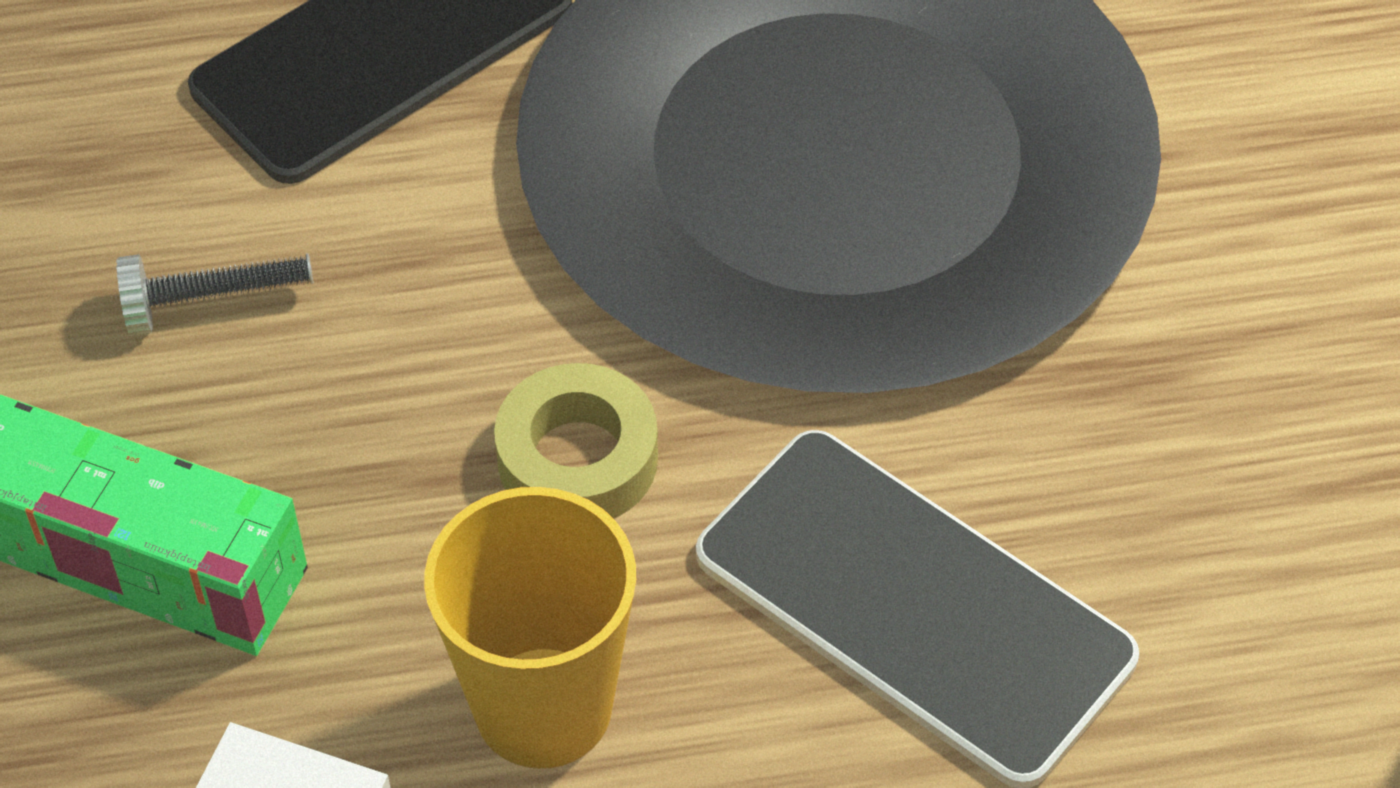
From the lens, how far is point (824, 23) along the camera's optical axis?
1.10m

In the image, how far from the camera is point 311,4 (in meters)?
1.10

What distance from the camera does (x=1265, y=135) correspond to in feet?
3.50

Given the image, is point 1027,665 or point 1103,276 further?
point 1103,276

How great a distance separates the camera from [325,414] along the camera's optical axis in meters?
0.99

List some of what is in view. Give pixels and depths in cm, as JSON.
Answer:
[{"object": "cup", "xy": [534, 606], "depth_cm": 91.5}, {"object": "phone", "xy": [919, 607], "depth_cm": 93.7}]

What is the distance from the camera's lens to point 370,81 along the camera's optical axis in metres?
1.07

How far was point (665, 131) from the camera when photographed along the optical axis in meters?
1.06

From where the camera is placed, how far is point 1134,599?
0.95 metres

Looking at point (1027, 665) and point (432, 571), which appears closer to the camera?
point (432, 571)

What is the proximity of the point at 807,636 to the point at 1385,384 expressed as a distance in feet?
0.78

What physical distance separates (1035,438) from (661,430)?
0.13 meters

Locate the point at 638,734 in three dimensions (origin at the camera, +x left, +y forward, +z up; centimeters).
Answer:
(2.0, 91.8, -11.3)

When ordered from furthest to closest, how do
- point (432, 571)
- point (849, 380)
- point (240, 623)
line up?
1. point (849, 380)
2. point (240, 623)
3. point (432, 571)

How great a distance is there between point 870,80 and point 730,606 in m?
0.24

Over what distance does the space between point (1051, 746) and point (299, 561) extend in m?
0.26

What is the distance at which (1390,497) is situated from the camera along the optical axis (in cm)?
97.2

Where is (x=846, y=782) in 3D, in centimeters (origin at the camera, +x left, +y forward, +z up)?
(-4.8, 90.8, -12.8)
